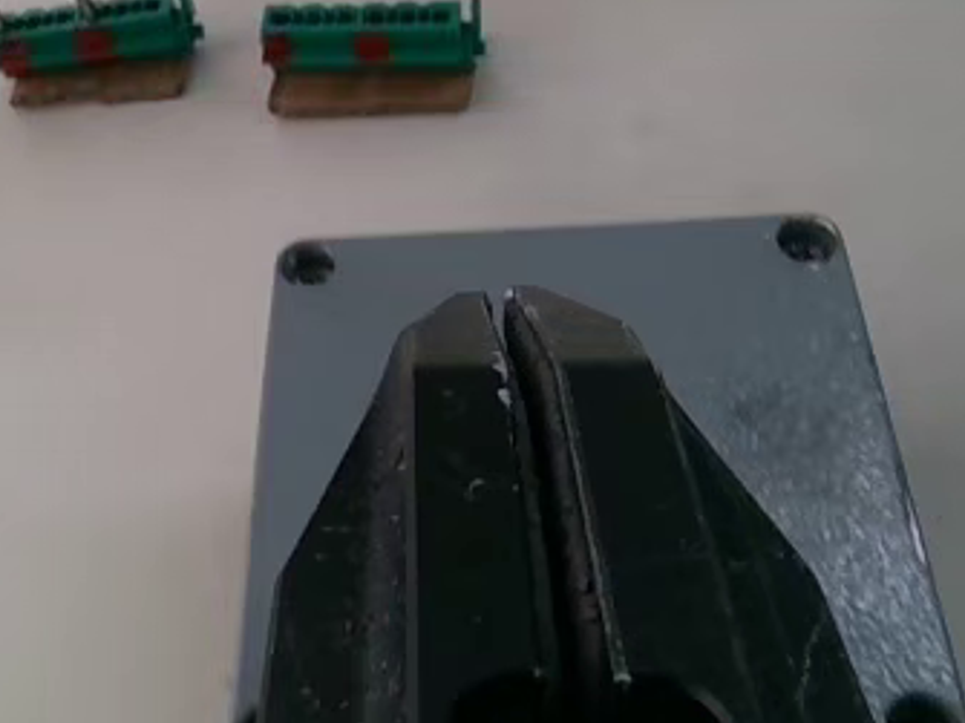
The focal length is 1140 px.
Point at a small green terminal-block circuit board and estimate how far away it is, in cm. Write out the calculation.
Position in the image: (347, 59)
Edge pixels: (266, 62), (482, 52)
Size in pixels = sqrt((482 - 266)^2 + (62 - 52)^2) = 216 px
True size: about 4.3 cm
Depth = focal length * true size / size in pixels = 1140 * 4.3 / 216 = 22.7 cm
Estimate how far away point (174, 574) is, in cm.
16.7
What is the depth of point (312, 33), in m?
0.225
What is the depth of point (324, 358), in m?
0.136
